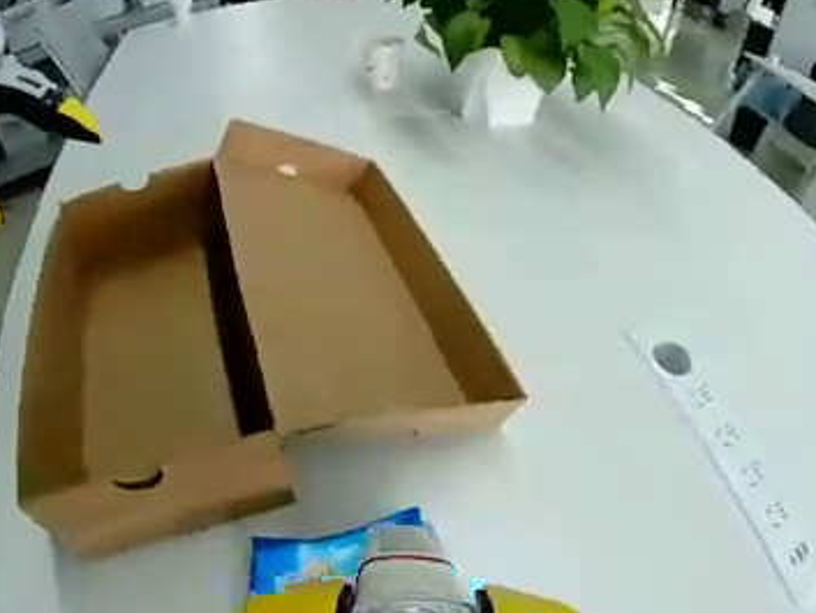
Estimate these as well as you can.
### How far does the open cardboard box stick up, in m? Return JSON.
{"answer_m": 0.090}

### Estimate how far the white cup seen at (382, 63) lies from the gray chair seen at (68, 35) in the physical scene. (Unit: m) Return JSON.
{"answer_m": 0.775}

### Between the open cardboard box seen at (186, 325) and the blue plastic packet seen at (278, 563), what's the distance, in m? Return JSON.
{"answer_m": 0.228}

